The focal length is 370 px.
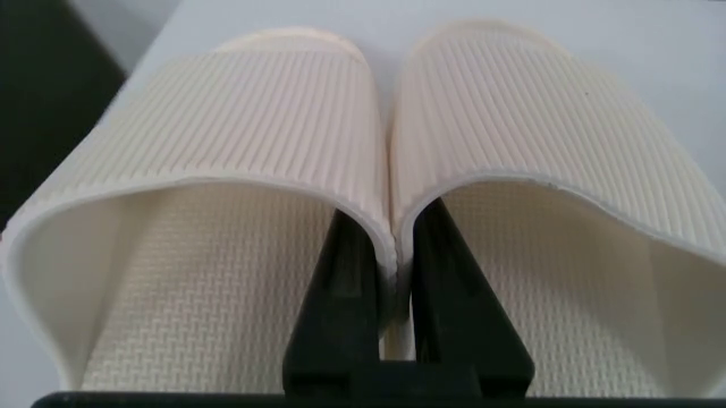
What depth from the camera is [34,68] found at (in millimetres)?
393

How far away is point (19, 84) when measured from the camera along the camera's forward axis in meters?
0.386

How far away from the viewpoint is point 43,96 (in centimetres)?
40.4

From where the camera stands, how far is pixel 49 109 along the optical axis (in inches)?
16.17

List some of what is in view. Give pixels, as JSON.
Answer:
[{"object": "cream slippers", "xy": [261, 125]}]
